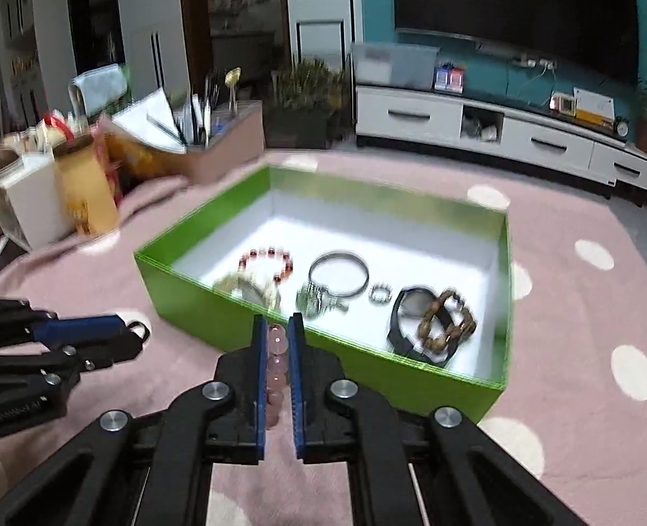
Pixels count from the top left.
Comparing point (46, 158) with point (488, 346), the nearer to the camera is point (488, 346).
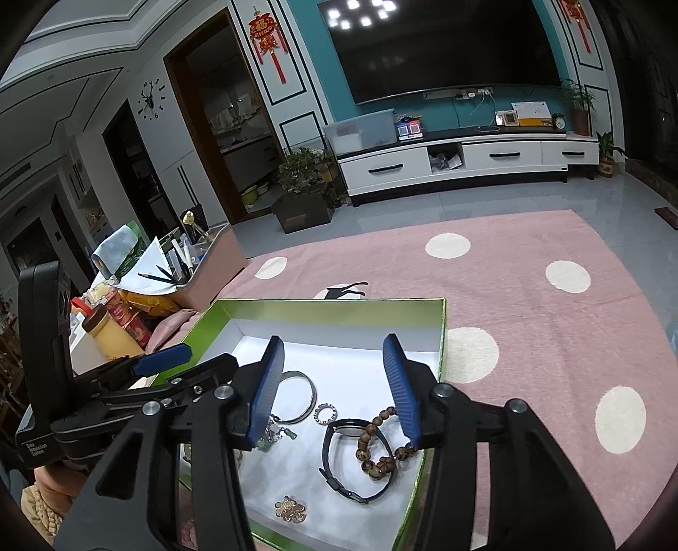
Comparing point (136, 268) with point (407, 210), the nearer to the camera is point (136, 268).
